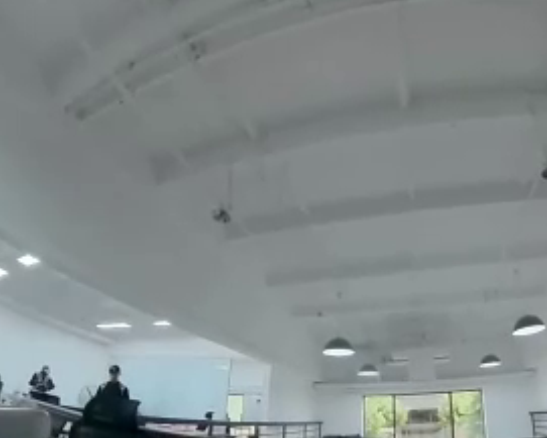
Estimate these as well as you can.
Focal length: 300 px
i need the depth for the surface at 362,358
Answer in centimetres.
682.2 centimetres
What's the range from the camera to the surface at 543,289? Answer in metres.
4.345 metres
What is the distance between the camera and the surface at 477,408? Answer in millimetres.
5140 millimetres
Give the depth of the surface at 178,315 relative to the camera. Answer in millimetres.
4110 millimetres
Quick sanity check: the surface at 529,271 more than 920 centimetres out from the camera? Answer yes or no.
No
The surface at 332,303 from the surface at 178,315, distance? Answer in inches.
122.3 inches
